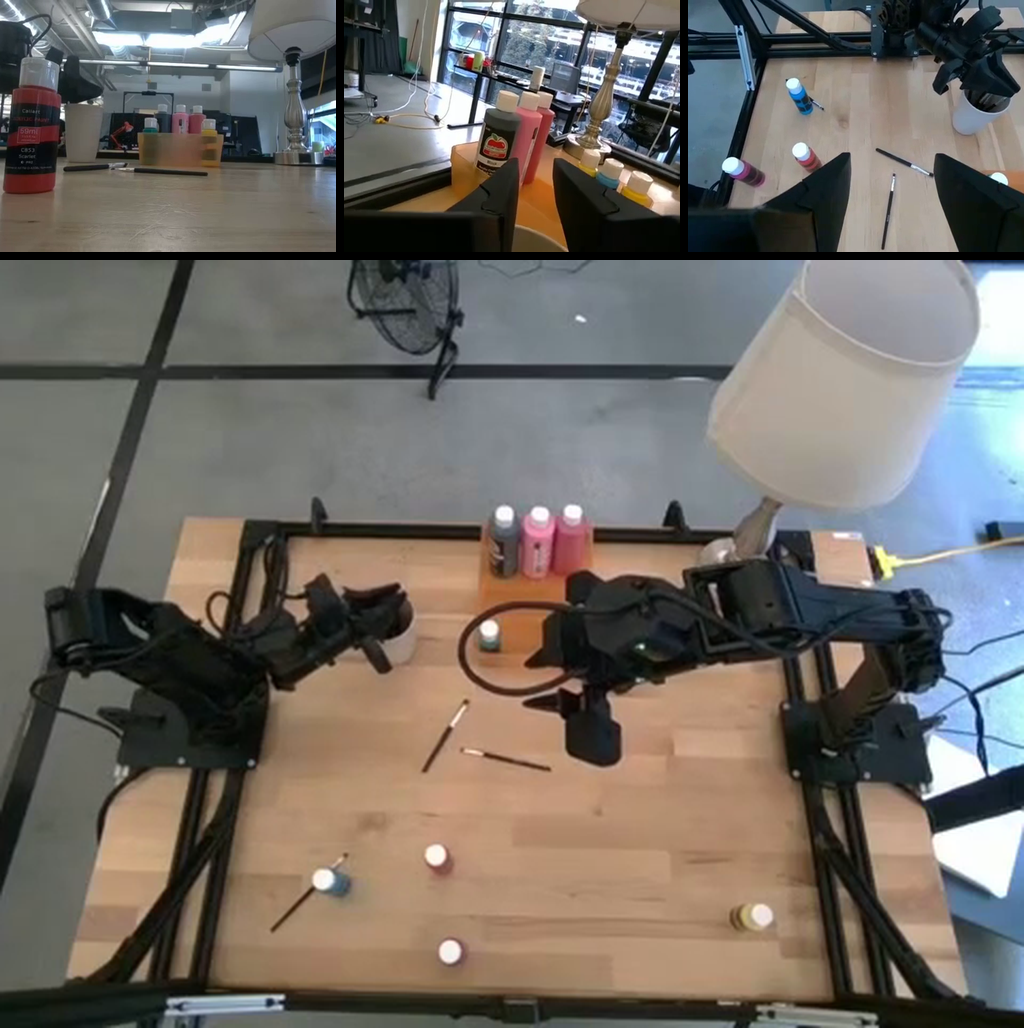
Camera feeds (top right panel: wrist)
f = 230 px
By how much, and which way, is the white cup at [974, 117] off to the side of the gripper?
1. left by 18 cm
2. right by 18 cm
2
What distance is the white cup at [974, 117] from the camera at?
1. 42 cm
2. 24 cm
3. 14 cm
1
